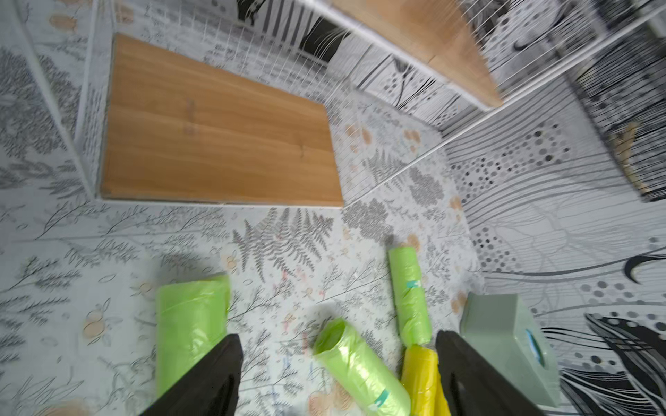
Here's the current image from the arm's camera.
Compared with the jaws, the light green roll located at (193, 305) is off to the left.
Along the tool axis, the light green roll located at (193, 305) sits beyond the tool tip by 8.3 cm.
